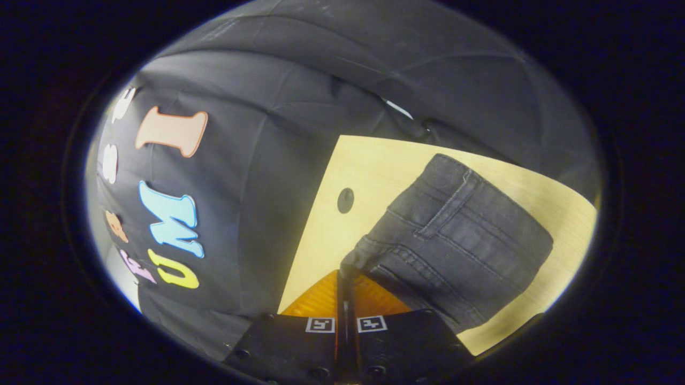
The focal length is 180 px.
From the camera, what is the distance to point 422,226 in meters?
0.161

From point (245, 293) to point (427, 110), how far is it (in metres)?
1.169

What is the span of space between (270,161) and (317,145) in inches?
6.28

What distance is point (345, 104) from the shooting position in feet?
1.604

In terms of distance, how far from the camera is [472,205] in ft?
0.441

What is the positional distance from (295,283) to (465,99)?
31.56 inches

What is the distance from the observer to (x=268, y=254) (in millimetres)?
582

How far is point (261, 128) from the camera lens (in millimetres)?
438

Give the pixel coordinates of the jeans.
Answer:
(455, 240)

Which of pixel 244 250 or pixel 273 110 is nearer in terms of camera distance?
pixel 273 110

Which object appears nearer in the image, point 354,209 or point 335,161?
point 354,209

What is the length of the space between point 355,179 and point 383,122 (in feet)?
1.255

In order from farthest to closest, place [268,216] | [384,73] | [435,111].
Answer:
[268,216] > [435,111] > [384,73]

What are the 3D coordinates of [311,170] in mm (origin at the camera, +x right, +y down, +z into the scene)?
(-101, -97, 547)

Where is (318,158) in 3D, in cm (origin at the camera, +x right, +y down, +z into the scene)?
(-8.0, -14.3, 54.3)

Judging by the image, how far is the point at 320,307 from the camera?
0.258 feet

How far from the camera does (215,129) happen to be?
1.232 ft

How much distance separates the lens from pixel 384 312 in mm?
72
